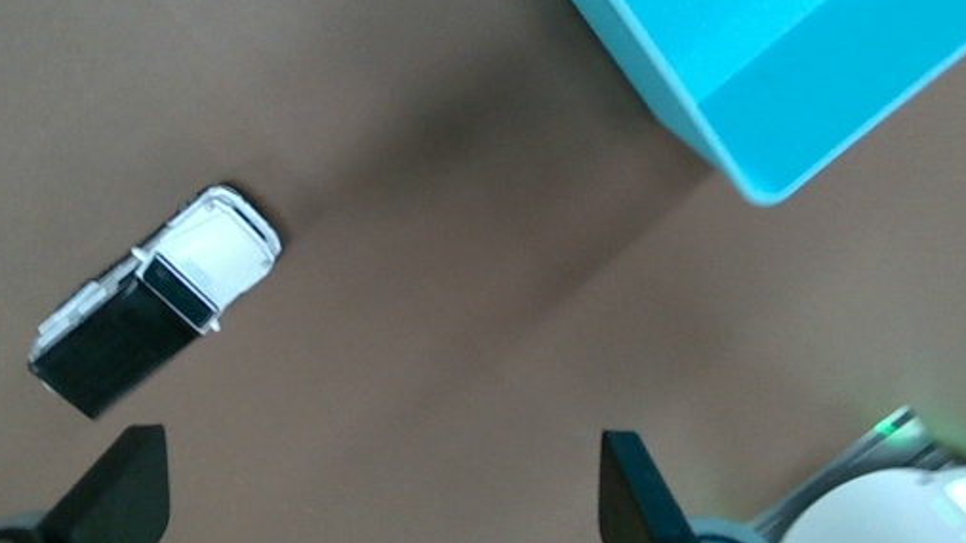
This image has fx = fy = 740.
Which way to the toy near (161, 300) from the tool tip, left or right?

left

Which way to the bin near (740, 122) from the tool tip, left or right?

right

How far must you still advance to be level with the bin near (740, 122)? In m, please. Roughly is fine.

0.21 m

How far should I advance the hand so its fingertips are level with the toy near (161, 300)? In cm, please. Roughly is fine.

18 cm

